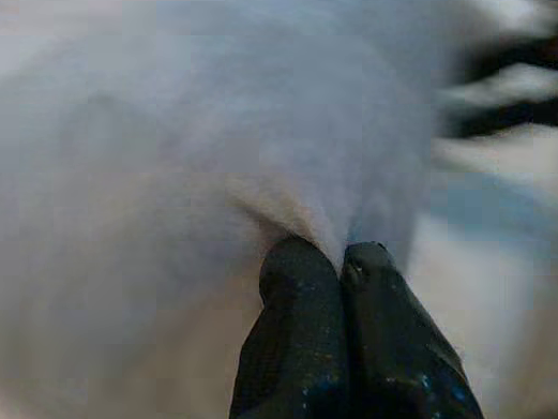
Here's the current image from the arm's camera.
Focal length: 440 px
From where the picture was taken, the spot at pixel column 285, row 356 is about 6 centimeters away.
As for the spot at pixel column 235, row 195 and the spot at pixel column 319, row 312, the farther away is the spot at pixel column 235, row 195.
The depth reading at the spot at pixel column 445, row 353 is 6 centimeters.
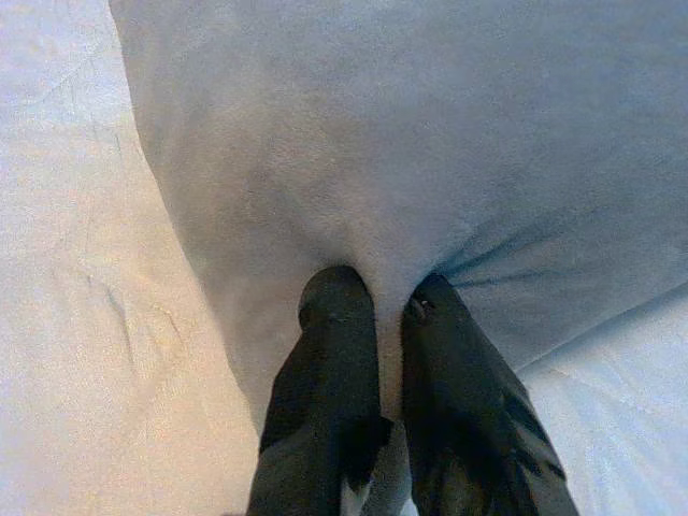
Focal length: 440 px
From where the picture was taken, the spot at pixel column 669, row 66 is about 10 centimeters away.
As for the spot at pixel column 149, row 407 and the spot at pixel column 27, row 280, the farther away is the spot at pixel column 27, row 280.
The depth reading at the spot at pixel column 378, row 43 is 9 centimeters.
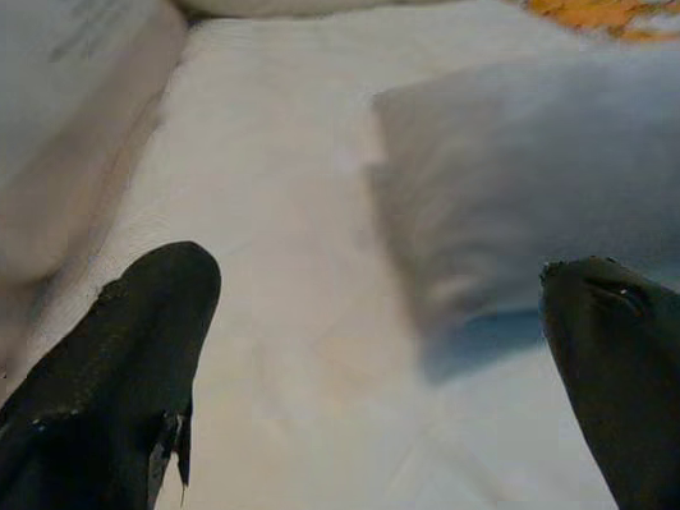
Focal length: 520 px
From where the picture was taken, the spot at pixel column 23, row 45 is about 45 centimeters away.
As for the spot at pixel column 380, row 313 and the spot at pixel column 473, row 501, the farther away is the spot at pixel column 380, row 313.
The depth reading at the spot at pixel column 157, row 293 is 8 centimeters.
